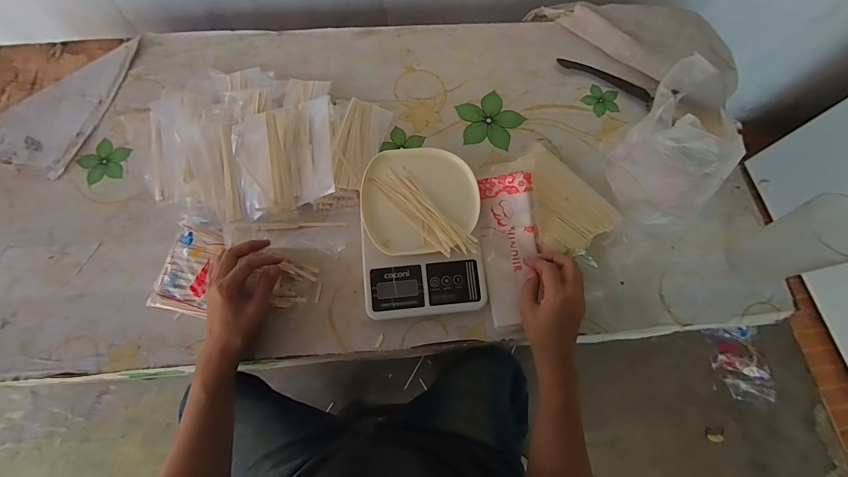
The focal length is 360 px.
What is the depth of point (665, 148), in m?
0.433
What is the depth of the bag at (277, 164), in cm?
52.2
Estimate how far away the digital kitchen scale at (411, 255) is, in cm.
48.8
